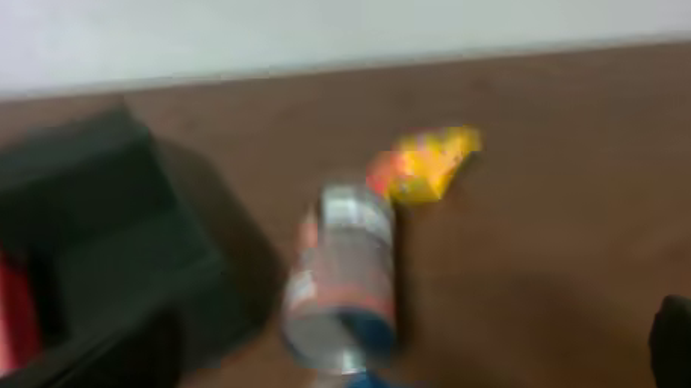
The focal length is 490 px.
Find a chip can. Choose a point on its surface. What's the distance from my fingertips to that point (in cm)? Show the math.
Where the fingertips would meet: at (408, 335), depth: about 9.5 cm
Chip can: at (339, 295), depth: about 26.3 cm
Ahead = object depth - fingertip depth = 26.3 - 9.5 = 16.8 cm
Right of the fingertips: about -3.7 cm
Down from the fingertips: about 4.1 cm
Distance = sqrt(ahead^2 + right^2 + down^2) = sqrt(16.8^2 + (-3.7)^2 + 4.1^2) = 17.7 cm
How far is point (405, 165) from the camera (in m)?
0.408
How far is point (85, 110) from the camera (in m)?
0.575
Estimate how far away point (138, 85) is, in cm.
61.8
